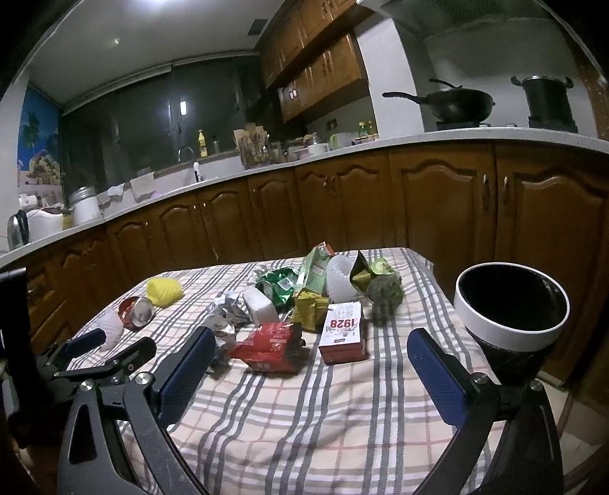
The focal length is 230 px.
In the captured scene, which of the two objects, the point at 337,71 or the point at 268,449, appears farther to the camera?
the point at 337,71

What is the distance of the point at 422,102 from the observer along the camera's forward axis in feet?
2.374

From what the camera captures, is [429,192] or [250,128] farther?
[250,128]

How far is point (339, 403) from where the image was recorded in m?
0.198

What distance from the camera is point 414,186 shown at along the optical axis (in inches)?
30.27

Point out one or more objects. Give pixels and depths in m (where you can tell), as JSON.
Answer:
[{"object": "white-rimmed black bin", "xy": [510, 335]}, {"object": "green wrapper", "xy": [385, 293], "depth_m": 0.325}, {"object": "red pack", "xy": [270, 347], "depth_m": 0.249}]

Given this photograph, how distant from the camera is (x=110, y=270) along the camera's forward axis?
1.153m

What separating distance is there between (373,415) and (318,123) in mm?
2463

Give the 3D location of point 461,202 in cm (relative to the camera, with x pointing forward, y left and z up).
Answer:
(61.2, -48.5, 18.1)

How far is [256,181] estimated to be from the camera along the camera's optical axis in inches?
59.75

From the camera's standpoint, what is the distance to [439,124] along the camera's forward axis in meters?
0.739

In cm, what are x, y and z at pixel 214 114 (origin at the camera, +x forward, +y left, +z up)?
(186.6, 92.6, 143.8)

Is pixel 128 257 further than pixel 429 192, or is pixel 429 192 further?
pixel 128 257

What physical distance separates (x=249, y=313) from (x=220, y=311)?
0.048 m

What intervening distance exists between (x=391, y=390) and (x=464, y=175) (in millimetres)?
666

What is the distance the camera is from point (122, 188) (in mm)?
1501

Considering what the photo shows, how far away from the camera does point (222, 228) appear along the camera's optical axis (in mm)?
1487

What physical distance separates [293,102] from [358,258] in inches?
83.16
